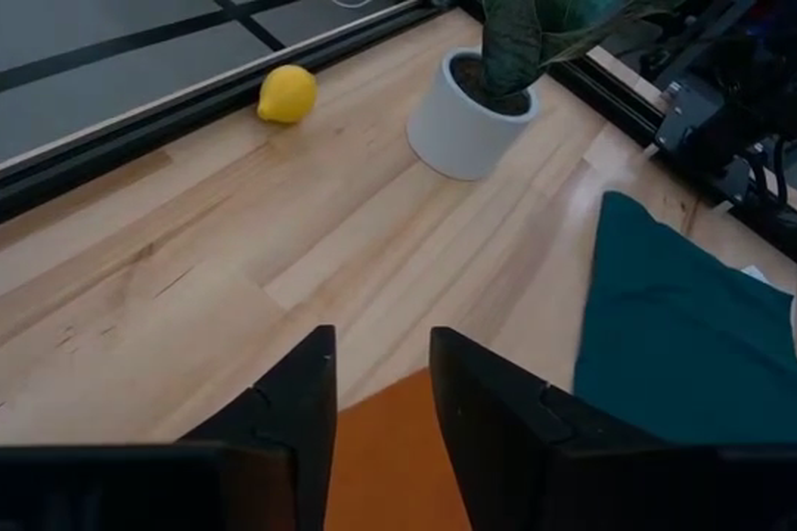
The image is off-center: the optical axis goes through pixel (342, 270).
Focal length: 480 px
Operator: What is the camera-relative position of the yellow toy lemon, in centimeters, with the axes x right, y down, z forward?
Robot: (-4.1, -14.7, 38.6)
